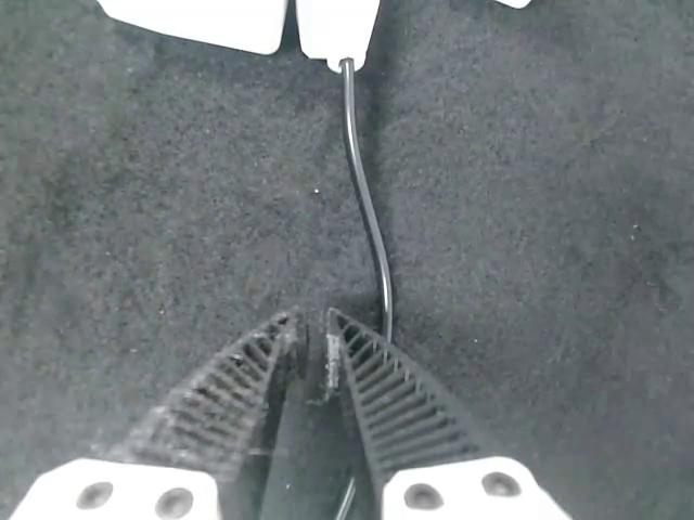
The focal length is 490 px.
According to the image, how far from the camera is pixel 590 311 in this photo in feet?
0.481

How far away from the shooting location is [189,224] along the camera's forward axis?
14.1 cm

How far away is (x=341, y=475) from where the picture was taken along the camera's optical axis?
138 mm

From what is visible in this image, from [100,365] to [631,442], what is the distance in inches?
6.03

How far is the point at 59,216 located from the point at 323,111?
8.1cm

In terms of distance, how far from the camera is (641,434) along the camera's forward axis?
5.68 inches

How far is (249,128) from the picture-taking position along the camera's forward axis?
0.145 m

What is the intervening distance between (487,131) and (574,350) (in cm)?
7.0

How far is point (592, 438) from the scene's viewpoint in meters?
0.143

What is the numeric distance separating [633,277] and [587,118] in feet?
0.165

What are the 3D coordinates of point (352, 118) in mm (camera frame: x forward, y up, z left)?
(142, 39, -4)

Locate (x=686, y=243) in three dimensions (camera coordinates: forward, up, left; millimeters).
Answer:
(150, 3, -105)

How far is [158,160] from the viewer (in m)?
0.142

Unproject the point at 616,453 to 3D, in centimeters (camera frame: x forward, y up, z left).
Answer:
(14.3, -5.8, -8.0)

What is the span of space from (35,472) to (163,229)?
0.074m

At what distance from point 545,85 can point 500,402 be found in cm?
9.7

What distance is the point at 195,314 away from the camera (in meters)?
0.139

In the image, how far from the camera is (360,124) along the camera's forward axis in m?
0.147
